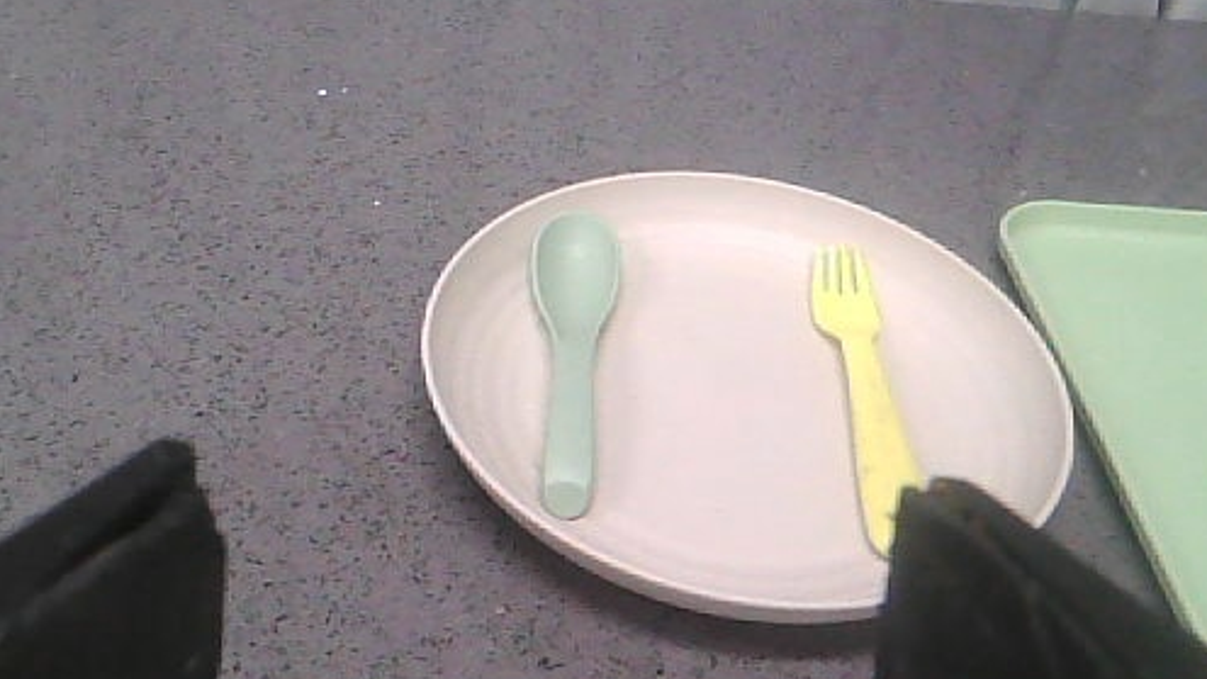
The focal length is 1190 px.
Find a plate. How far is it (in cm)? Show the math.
Location: (721, 514)
Edges: (426, 318), (1064, 477)
Size in the image = sqrt((1064 - 426)^2 + (477 - 318)^2) = 658 px
Real size ≈ 21.7 cm
Depth = focal length * real size / size in the image = 1190 * 21.7 / 658 = 39.2 cm
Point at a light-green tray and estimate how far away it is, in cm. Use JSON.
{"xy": [1198, 327], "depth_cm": 49.6}
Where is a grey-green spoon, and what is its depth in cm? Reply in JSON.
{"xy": [575, 254], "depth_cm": 47.3}
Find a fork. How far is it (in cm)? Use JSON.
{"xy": [848, 310], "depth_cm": 47.4}
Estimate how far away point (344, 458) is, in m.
0.404
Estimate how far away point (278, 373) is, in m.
0.435
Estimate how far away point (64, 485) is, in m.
0.384
